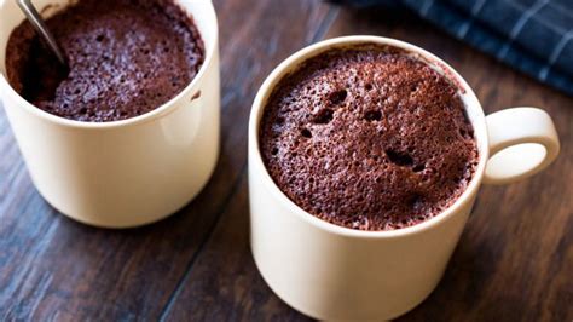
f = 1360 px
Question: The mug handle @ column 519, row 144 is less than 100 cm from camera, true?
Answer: Yes

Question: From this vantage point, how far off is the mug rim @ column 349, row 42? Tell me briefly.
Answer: Somewhere near 50.0 cm.

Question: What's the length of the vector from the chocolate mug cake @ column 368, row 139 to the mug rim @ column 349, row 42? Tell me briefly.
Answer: Roughly 4.4 cm in a straight line.

